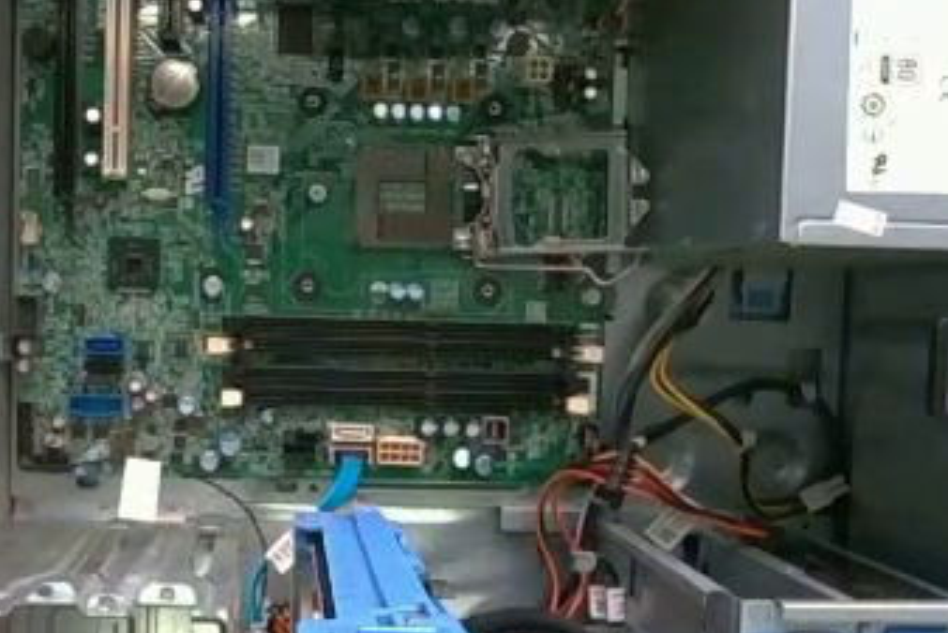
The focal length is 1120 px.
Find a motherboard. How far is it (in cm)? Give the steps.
Position in the image: (322, 189)
Edges: (16, 167), (630, 172)
Span in the image = √((630 − 16)² + (172 − 167)²) = 614 px
True span ≈ 24.7 cm
Depth = focal length × true span ÷ span in the image = 1120 × 24.7 ÷ 614 = 45.1 cm
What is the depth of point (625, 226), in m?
0.441
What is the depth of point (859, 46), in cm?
32.1
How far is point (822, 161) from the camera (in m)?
0.323
